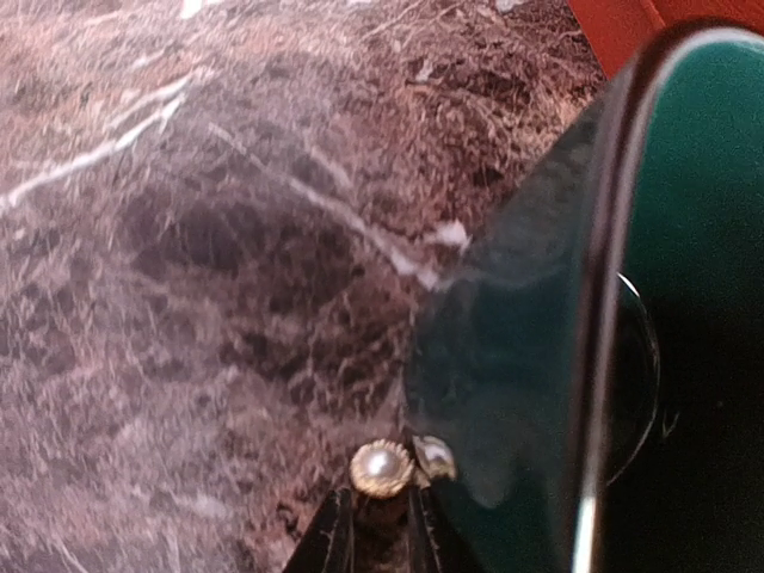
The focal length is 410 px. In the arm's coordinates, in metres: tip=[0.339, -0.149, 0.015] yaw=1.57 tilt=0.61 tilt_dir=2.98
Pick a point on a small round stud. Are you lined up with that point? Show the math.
Small round stud: pixel (380, 464)
Spot straight below the gripper: (379, 500)
Offset right in the image: about 0.000 m
Offset up in the image: about 0.010 m
Image right, in the arm's axes = (cos(yaw), sin(yaw)) = (cos(1.57), sin(1.57)) = (0.001, 1.000)
Image up, in the arm's axes = (-sin(yaw), cos(yaw)) = (-1.000, 0.001)
Move = offset right * image right + offset up * image up = 0.000 * (0.001, 1.000) + 0.010 * (-1.000, 0.001) = (-0.010, 0.000) m
Goal = tip + move = (0.339, -0.149) + (-0.010, 0.000) = (0.329, -0.149) m
Length of the move = sqrt((-0.010)^2 + 0.000^2) = 0.010 m
Lined up (within 0.02 m)? 0.010 < 0.02, so yes
